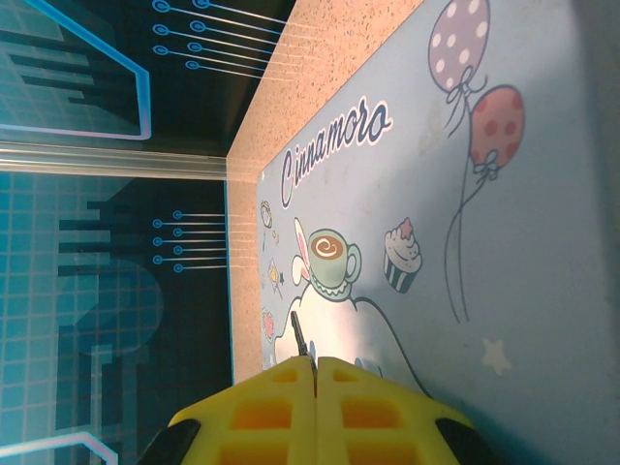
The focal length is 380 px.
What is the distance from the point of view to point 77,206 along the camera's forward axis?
0.71m

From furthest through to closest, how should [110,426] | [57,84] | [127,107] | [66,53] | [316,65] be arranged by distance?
[110,426]
[127,107]
[57,84]
[66,53]
[316,65]

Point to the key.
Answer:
(298, 334)

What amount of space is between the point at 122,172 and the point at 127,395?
0.42 m

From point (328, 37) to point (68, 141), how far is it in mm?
591

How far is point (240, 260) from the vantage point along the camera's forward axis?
0.62 meters

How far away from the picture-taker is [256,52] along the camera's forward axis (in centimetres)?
47.7

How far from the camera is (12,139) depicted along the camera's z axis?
658 millimetres

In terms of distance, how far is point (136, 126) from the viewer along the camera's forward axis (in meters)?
0.65

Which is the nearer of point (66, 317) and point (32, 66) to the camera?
point (32, 66)

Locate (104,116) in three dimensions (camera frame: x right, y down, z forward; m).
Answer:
(-0.334, -0.193, 0.606)

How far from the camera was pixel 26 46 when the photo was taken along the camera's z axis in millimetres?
443

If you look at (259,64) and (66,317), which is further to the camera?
(66,317)

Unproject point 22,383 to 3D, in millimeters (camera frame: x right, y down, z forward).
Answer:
(-491, 249, 638)

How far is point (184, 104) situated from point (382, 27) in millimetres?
439

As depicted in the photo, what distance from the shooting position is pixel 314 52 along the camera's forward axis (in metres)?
0.33

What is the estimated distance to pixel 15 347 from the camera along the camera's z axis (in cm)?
64.3

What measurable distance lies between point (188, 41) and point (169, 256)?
436 mm
